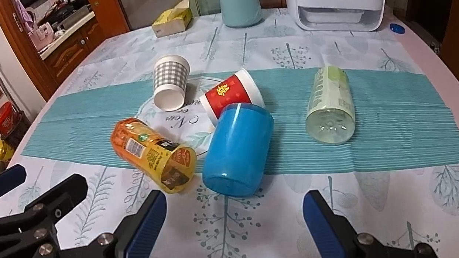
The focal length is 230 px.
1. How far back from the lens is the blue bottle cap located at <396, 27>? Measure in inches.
The blue bottle cap located at <396, 27> appears at a camera distance of 18.7 inches.
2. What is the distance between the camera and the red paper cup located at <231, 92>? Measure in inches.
The red paper cup located at <231, 92> lies at roughly 11.8 inches from the camera.
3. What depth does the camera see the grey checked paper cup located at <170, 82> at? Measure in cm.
Seen from the camera, the grey checked paper cup located at <170, 82> lies at a depth of 35.5 centimetres.
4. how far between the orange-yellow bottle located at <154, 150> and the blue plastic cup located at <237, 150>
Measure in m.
Measured point to point, the orange-yellow bottle located at <154, 150> and the blue plastic cup located at <237, 150> are 0.097 metres apart.
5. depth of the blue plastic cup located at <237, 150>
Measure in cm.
The blue plastic cup located at <237, 150> lies at roughly 24.3 centimetres from the camera.
